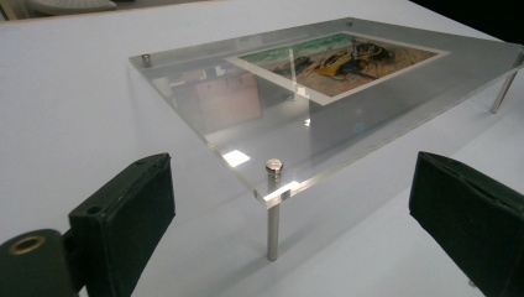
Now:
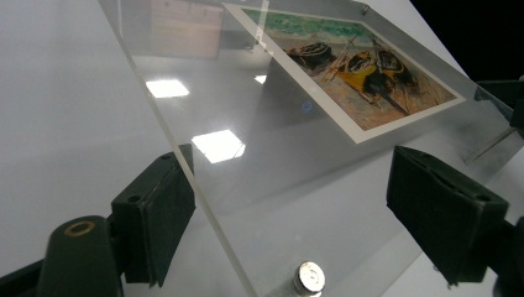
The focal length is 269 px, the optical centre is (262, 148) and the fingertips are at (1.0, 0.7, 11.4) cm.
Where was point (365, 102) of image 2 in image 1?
[335, 81]
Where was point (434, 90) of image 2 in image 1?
[412, 55]
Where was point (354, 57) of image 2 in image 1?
[330, 57]
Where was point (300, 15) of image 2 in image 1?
[285, 45]
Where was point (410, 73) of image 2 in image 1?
[388, 51]
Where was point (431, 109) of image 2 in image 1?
[405, 69]
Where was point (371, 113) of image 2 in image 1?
[340, 86]
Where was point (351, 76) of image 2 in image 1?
[326, 69]
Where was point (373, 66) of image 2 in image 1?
[349, 57]
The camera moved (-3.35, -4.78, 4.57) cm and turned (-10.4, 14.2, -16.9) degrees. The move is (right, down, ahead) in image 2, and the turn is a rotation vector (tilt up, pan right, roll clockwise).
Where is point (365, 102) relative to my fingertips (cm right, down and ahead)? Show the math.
Match in image 1: (335, 81)
Lens distortion: small
With the camera's turn undone = (335, 81) rotated by (10.4, -14.2, 16.9) degrees = (293, 46)
Parallax in x = 293 − 365 = -72 px
Pixels from centre = 293 − 262 = 31 px
Depth = (focal length × move right − pixels from centre × move ahead) ÷ parallax = (269 × (-3.35) − 31 × 4.57) ÷ (-72) = (-901.15 − 141.67) ÷ (-72) = -1042.82 ÷ (-72) = 14.5 cm
Right of the camera = (x − centre x) × depth ÷ focal length = (365 − 262) × 14.5 ÷ 269 = 5.6 cm
Down from the camera = (y − centre y) × depth ÷ focal length = (102 − 148) × 14.5 ÷ 269 = -2.5 cm
From the fingertips = (right, down, depth) − fingertips = (5.6, -2.5, 14.5) − (1.0, 0.7, 11.4) = (4.6, -3.2, 3.1) cm
Between the fingers? no
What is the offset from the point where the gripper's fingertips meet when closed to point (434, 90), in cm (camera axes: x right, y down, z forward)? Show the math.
Match in image 1: (412, 55)
Lens distortion: small
With the camera's turn undone = (412, 55) rotated by (10.4, -14.2, 16.9) degrees = (366, 48)
Parallax in x = 366 − 434 = -68 px
Pixels from centre = 366 − 262 = 104 px
Depth = (focal length × move right − pixels from centre × move ahead) ÷ parallax = (269 × (-3.35) − 104 × 4.57) ÷ (-68) = (-901.15 − 475.28) ÷ (-68) = -1376.43 ÷ (-68) = 20.2 cm
Right of the camera = (x − centre x) × depth ÷ focal length = (434 − 262) × 20.2 ÷ 269 = 12.9 cm
Down from the camera = (y − centre y) × depth ÷ focal length = (90 − 148) × 20.2 ÷ 269 = -4.4 cm
From the fingertips = (right, down, depth) − fingertips = (12.9, -4.4, 20.2) − (1.0, 0.7, 11.4) = (11.9, -5.1, 8.8) cm
Between the fingers? no
